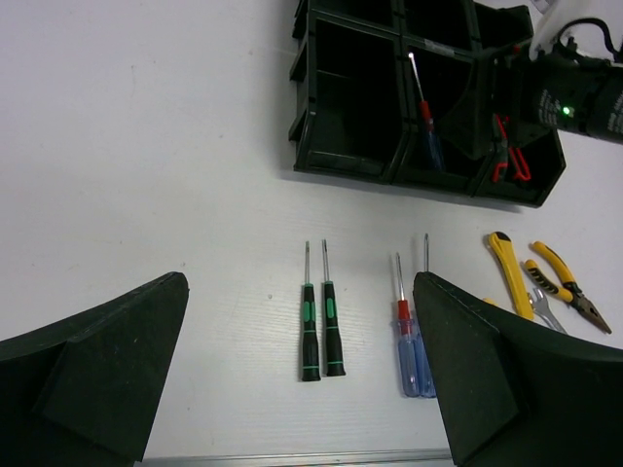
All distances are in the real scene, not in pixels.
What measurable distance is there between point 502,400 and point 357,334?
334mm

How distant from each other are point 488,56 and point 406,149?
0.428ft

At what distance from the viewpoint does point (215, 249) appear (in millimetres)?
384

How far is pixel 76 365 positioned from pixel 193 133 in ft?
1.216

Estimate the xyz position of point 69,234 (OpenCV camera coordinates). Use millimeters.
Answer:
(-223, -3, 343)

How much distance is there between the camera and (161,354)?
125mm

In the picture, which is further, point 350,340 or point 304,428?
point 350,340

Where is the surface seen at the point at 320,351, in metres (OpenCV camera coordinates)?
(0.007, 0.115, 0.387)

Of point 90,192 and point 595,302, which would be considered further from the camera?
point 595,302

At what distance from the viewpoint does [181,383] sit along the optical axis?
0.338 m

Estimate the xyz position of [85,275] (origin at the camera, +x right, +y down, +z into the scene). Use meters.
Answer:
(-0.205, 0.033, 0.337)

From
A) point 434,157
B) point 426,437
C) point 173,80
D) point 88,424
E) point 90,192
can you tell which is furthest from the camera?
point 434,157

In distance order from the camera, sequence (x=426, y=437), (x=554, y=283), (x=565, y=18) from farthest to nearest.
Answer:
1. (x=554, y=283)
2. (x=426, y=437)
3. (x=565, y=18)

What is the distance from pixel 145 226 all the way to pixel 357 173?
0.233 m

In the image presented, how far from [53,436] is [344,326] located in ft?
1.134

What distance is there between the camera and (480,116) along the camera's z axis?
1.140 feet

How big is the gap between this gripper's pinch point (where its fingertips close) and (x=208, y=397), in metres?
0.247

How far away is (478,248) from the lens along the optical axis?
502 mm

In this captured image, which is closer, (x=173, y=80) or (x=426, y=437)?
(x=426, y=437)

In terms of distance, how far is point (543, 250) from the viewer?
1.735ft

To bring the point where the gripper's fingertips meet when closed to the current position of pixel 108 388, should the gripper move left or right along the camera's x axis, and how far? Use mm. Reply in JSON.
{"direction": "left", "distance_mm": 45}

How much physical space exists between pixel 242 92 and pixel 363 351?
12.91 inches

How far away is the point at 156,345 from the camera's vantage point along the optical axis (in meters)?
0.122

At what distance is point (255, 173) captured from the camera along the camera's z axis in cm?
42.5

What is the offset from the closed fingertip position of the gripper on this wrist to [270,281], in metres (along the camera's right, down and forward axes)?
(-0.039, 0.028, 0.244)

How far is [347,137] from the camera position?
1.570 ft

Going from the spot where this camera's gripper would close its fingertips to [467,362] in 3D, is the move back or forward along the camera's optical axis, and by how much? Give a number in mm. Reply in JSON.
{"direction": "back", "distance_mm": 50}
